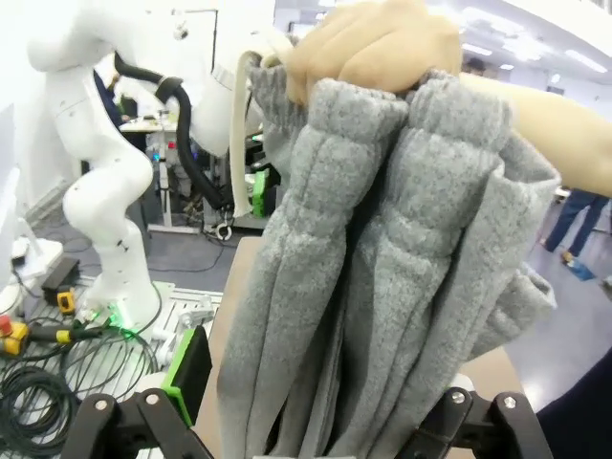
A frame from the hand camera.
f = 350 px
The range from the camera to pixel (84, 381) is 599 mm.
By my estimate, pixel (163, 342) is 736 mm from the camera.
From the lens, pixel (577, 73) is about 4387 mm away.
The estimated depth of pixel (96, 381) from the camera is 607 mm.
Between pixel (40, 221) and pixel (229, 317), the one that lies farther from the camera is pixel (40, 221).
